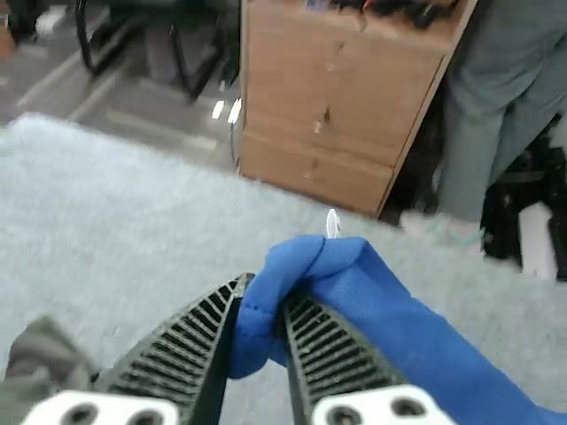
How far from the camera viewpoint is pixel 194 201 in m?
0.471

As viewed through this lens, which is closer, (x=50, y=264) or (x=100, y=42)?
(x=50, y=264)

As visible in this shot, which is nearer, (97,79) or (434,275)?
(434,275)

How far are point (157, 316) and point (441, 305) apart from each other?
285 millimetres

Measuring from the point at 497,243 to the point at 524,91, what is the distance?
0.462 meters

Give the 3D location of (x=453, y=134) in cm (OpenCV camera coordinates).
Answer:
(51.0, -21.6, 116.0)

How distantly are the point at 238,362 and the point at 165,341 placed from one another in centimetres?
3.0

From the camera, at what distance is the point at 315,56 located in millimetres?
1010

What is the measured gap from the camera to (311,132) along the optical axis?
1.194 meters

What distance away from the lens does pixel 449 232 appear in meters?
1.257

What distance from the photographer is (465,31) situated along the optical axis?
989 mm

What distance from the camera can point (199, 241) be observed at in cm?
43.9

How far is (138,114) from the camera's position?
1.582 m

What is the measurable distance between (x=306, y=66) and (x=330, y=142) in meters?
0.251

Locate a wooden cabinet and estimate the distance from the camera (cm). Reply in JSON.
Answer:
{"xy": [345, 98], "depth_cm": 108.1}

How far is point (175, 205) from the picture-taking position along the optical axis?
1.525 feet

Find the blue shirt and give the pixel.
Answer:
(337, 282)

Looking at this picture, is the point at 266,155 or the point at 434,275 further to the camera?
the point at 266,155

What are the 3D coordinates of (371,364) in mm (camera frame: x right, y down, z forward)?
(21, 33, 87)
